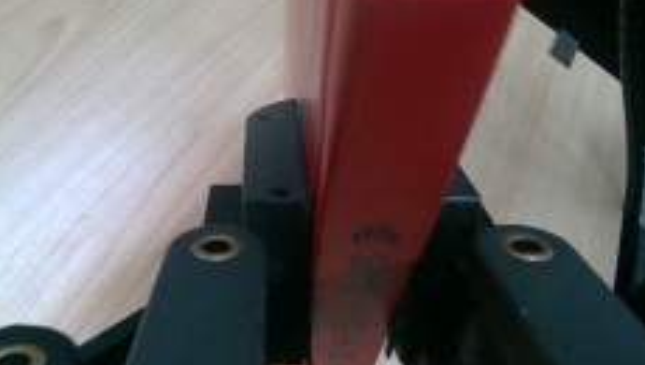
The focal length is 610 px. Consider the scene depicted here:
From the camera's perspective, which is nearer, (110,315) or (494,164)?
(110,315)

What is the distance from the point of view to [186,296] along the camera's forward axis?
6.6cm

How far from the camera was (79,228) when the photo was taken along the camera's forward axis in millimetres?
256

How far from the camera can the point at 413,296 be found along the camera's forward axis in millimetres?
83

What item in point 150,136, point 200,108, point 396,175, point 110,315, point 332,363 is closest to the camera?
point 396,175

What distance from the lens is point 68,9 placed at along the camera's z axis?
0.311 m

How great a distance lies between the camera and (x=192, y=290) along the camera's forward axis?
0.067 meters

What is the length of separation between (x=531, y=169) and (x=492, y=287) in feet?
1.236

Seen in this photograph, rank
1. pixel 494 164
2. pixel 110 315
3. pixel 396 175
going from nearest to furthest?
1. pixel 396 175
2. pixel 110 315
3. pixel 494 164

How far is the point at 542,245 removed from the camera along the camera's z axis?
3.09 inches

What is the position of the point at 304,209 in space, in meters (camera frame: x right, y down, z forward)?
(-0.003, 0.004, 0.082)

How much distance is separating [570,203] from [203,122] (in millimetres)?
261

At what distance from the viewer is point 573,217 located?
16.65 inches

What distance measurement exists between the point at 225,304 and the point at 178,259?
0.42 inches

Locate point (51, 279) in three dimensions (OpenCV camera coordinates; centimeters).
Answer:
(-11.0, 3.9, 24.1)

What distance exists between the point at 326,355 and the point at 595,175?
0.416 m

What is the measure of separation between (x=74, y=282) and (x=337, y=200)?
0.681ft

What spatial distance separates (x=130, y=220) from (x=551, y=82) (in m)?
0.368

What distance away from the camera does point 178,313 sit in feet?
0.208

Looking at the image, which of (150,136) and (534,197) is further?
(534,197)

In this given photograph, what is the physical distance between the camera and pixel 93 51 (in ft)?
1.001

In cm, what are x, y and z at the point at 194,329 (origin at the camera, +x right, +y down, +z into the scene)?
(-1.3, 1.5, 6.1)

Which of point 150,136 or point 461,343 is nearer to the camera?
point 461,343
